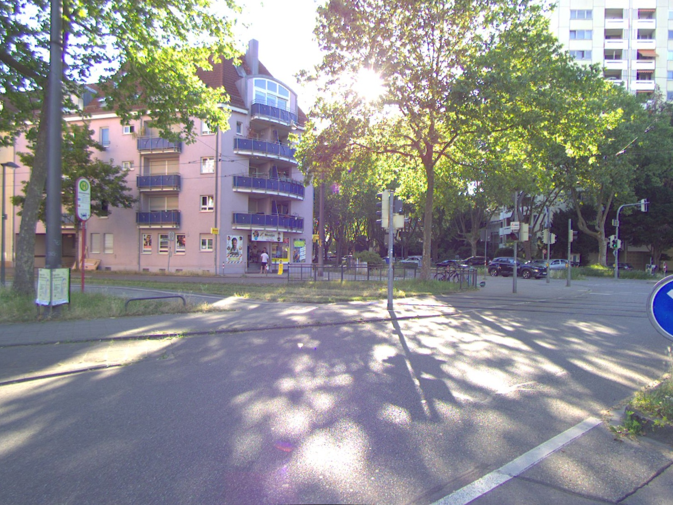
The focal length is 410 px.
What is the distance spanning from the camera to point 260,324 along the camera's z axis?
904 cm

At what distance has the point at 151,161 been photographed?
107 ft

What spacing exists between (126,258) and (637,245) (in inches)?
2585

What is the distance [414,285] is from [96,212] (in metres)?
23.4

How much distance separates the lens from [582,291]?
18.5m

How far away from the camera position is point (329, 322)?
384 inches

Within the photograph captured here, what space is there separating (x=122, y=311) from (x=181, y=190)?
878 inches

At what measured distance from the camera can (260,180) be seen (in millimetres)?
31989

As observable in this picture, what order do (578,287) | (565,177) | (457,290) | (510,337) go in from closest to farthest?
(510,337)
(457,290)
(578,287)
(565,177)

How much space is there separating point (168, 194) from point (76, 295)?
70.3 feet

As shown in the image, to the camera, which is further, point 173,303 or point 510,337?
point 173,303

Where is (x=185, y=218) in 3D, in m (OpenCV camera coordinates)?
(-11.42, -2.49, 31.11)

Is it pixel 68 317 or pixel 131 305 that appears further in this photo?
pixel 131 305

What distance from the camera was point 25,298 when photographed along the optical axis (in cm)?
1124

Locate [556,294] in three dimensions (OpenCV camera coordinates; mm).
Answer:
(8943, 1654, 17013)

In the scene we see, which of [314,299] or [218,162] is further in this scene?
[218,162]

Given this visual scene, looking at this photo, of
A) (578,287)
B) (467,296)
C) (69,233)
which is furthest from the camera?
(69,233)

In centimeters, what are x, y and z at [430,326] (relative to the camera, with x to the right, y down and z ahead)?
(208, 158, 926)

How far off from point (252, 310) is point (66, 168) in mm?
23243

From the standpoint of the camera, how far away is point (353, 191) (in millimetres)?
45371

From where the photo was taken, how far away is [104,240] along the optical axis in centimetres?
3311

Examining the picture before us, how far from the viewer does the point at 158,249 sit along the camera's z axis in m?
31.8

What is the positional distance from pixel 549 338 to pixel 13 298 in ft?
42.6
